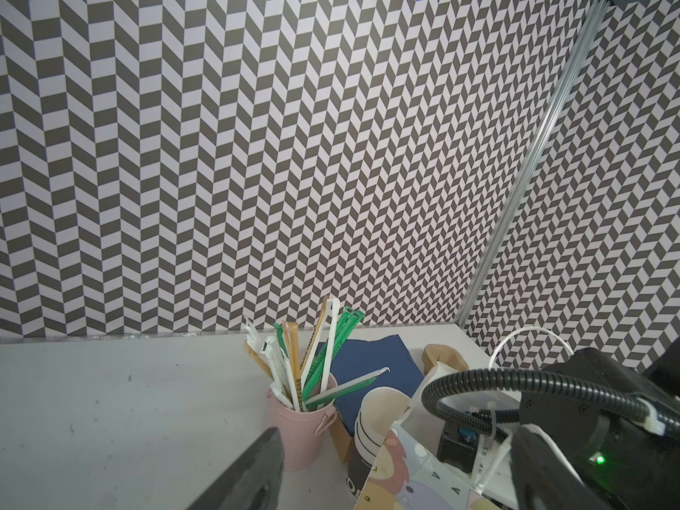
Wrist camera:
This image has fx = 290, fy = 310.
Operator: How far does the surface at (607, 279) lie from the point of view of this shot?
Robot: About 24.9 inches
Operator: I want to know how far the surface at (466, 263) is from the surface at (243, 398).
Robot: About 29.6 inches
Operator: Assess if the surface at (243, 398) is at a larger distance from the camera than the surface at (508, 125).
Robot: No
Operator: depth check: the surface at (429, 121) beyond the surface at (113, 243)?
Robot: Yes
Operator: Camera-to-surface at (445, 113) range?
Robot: About 27.2 inches
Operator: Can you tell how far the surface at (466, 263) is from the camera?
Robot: About 36.3 inches
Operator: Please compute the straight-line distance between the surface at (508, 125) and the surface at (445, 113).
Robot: About 9.3 inches
